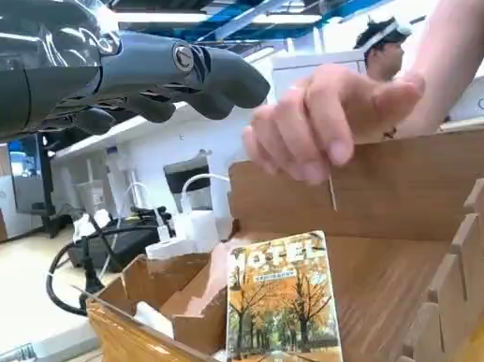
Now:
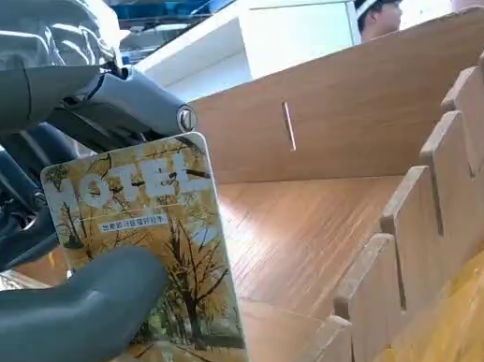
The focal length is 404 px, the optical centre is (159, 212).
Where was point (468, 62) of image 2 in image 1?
[475, 160]
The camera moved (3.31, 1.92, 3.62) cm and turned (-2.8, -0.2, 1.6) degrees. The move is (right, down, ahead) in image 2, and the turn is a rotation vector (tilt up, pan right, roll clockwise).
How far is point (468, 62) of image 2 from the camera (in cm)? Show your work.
In image 1: (475, 160)
Lens distortion: too large to triangulate
Depth by eye ≈ 15.1 cm
